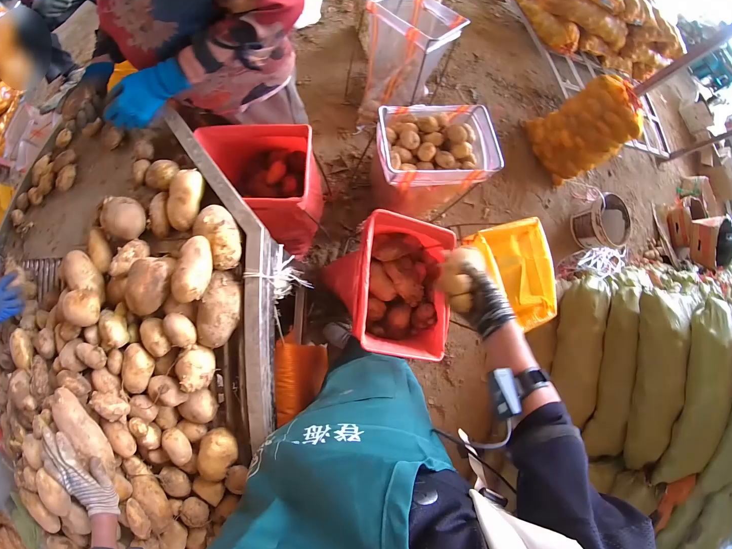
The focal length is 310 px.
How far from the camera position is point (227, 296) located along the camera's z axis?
1.397ft

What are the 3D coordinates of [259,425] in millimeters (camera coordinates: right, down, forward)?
(-163, 236, 420)

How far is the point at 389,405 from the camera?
1.266ft

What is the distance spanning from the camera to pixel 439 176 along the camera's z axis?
28.02 inches

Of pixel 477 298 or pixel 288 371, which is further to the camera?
pixel 288 371

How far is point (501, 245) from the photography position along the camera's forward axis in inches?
44.55

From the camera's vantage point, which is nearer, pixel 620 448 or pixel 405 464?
pixel 405 464

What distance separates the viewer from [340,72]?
132.5 cm

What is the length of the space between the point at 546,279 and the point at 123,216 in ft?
3.12

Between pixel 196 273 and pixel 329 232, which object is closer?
pixel 196 273

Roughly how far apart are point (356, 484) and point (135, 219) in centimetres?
51.4

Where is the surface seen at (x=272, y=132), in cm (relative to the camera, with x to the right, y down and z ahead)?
(-21.5, -33.3, 64.7)

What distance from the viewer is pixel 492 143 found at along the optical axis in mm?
674

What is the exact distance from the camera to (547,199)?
4.396ft

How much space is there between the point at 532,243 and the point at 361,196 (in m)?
0.72

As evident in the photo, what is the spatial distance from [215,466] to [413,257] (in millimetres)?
645

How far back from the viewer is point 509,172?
4.403 ft

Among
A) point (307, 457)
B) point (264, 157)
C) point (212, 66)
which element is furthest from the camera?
point (264, 157)

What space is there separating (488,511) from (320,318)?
3.458ft

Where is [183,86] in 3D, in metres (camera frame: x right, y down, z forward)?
(-0.273, -0.290, 0.345)

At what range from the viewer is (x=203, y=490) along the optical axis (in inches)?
15.43

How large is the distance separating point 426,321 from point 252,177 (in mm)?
690

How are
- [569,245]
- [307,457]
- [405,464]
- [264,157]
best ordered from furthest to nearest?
1. [569,245]
2. [264,157]
3. [307,457]
4. [405,464]
